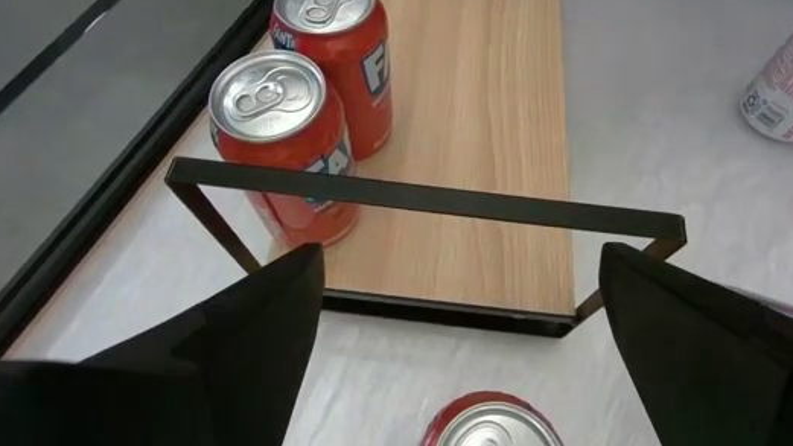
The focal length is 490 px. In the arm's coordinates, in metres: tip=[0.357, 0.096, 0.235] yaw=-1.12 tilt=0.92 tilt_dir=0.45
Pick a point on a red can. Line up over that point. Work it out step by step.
Red can: at (328, 25)
Spot straight below the gripper: (426, 412)
Error right in the picture ≈ -0.053 m
Error up in the picture ≈ 0.153 m
Picture right, in the arm's axes = (cos(yaw), sin(yaw)) = (cos(-1.12), sin(-1.12)) = (0.436, -0.900)
Picture up, in the arm's axes = (-sin(yaw), cos(yaw)) = (0.900, 0.436)
Move = error right · picture right + error up · picture up = -0.053 · (0.436, -0.900) + 0.153 · (0.900, 0.436) = (0.115, 0.114) m
New position = tip + move = (0.357, 0.096) + (0.115, 0.114) = (0.472, 0.210) m
Distance to move = √(0.115² + 0.114²) = 0.162 m
Lined up already (within 0.02 m)? 0.162 ≥ 0.02, so no
